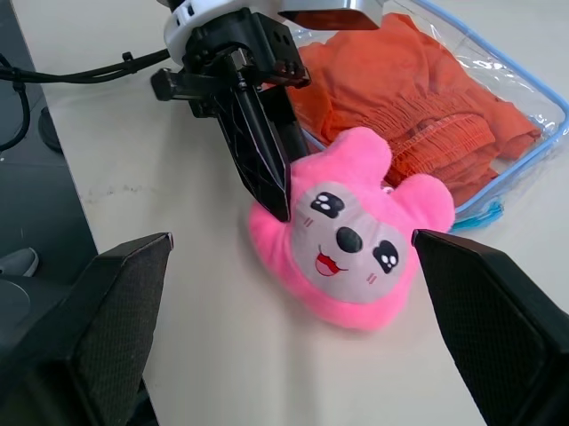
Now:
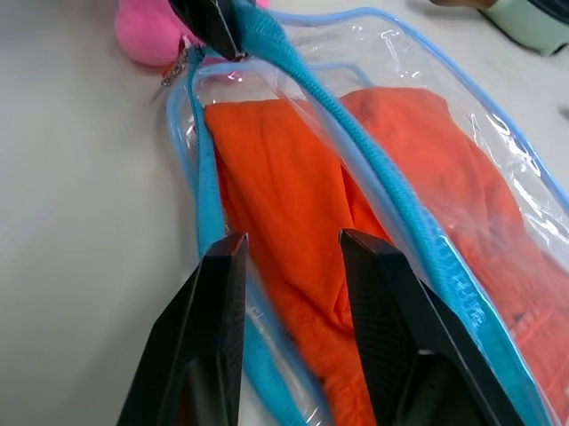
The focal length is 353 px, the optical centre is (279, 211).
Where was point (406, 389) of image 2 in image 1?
on the gripper
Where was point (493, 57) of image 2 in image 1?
out of view
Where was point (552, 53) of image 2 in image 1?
out of view
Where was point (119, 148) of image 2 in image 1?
hidden
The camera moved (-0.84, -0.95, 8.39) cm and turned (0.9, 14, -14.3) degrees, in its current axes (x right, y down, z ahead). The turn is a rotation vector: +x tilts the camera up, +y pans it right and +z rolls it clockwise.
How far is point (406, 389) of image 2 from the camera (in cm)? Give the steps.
Same point in image 1: it moves with the camera, so can't triangulate
Depth by eye ~ 6.2 cm
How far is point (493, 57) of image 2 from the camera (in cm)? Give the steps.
Same point in image 1: out of view, so can't triangulate
Depth by eye ~ 40.5 cm
